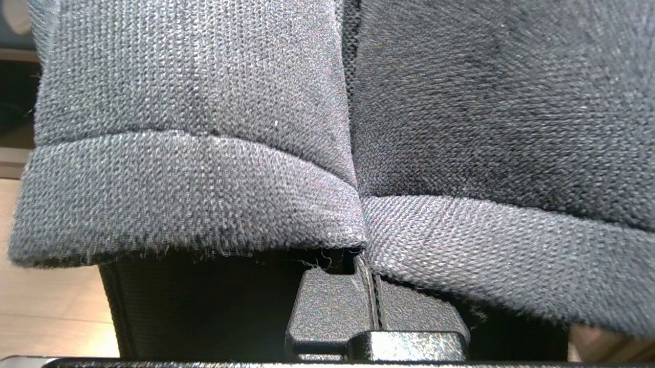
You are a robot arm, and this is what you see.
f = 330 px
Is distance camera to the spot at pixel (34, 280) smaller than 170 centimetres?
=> yes
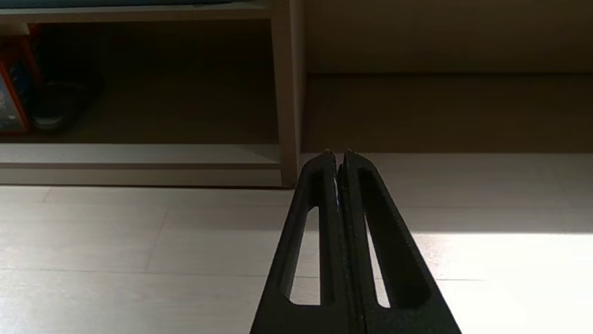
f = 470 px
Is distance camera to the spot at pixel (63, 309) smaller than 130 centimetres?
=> yes
